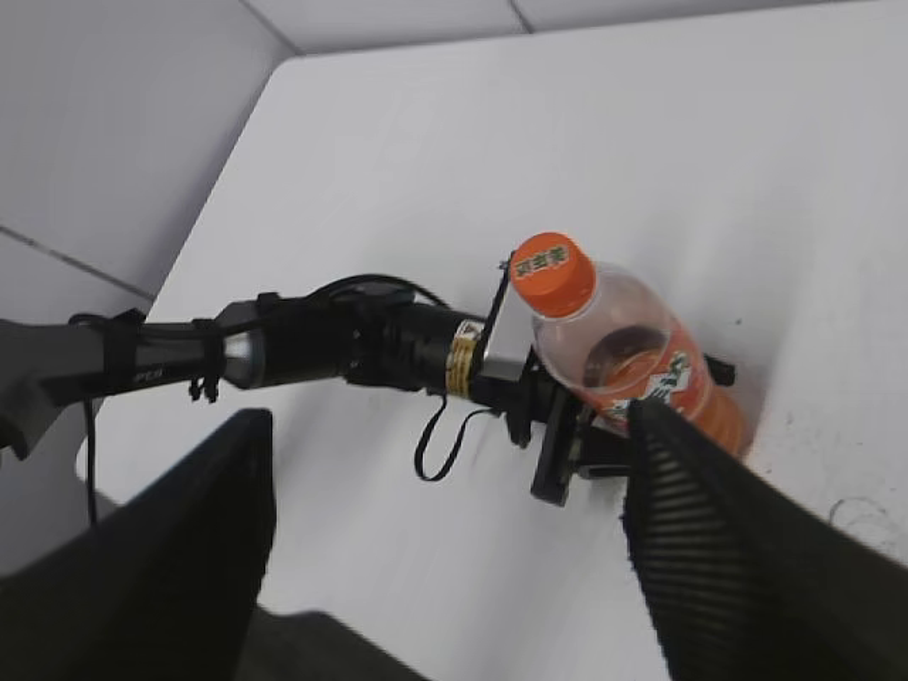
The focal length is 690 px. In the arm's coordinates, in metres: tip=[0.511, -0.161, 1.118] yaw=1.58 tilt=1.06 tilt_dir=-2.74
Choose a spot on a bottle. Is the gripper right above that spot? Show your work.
Bottle: pixel (640, 362)
Where the gripper would land: (806, 620)
Error right in the picture: about -0.013 m
Error up in the picture: about 0.087 m
Picture right, in the arm's axes = (cos(yaw), sin(yaw)) = (cos(1.58), sin(1.58)) = (-0.009, 1.000)
Picture up, in the arm's axes = (-sin(yaw), cos(yaw)) = (-1.000, -0.009)
Move = error right * picture right + error up * picture up = -0.013 * (-0.009, 1.000) + 0.087 * (-1.000, -0.009) = (-0.087, -0.014) m
Goal = tip + move = (0.511, -0.161) + (-0.087, -0.014) = (0.424, -0.175) m
Distance to move = sqrt((-0.087)^2 + (-0.014)^2) = 0.088 m
Lined up (within 0.02 m)? 0.088 >= 0.02, so no
